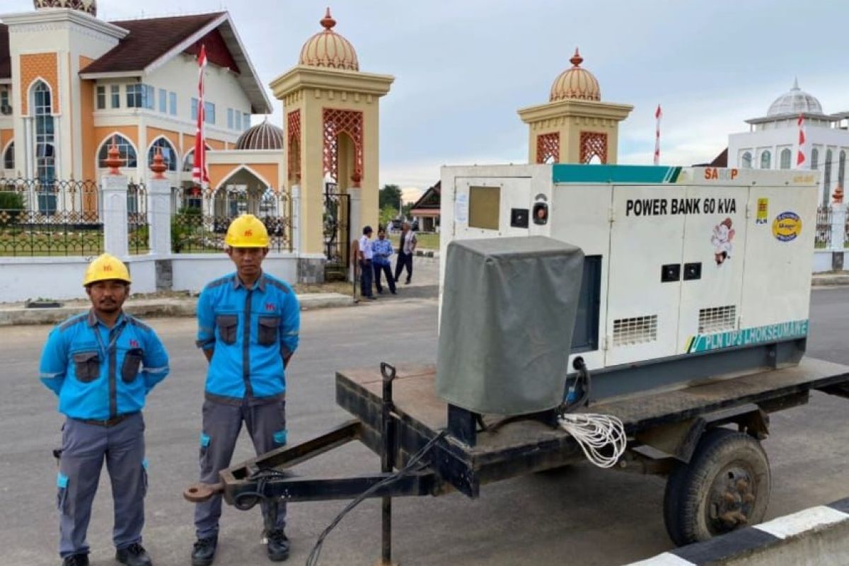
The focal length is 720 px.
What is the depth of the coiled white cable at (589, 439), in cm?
332.8
